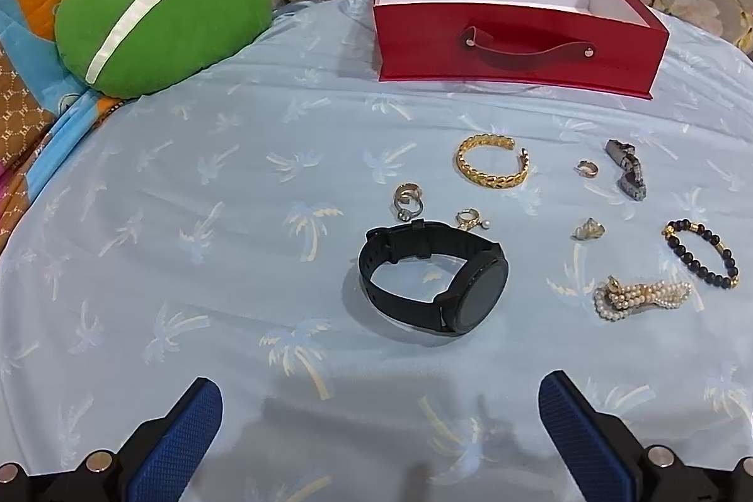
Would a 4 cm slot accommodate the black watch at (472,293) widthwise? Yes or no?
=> no
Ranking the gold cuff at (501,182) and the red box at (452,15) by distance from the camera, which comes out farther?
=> red box
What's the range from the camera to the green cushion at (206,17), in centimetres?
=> 45.7
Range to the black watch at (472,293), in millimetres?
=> 183
